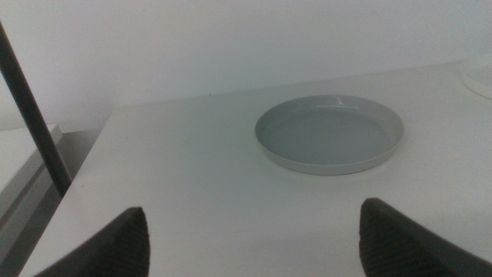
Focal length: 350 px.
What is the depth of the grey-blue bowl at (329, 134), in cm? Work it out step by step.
Actual size: about 18.7 cm
Edges: (255, 135), (402, 135)
Size in the image = 402 - 255 = 147 px
Depth = focal length * actual size / size in the image = 350 * 18.7 / 147 = 44.5 cm
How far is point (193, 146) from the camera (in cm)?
49.1
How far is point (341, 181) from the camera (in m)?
0.388
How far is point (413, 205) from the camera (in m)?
0.342
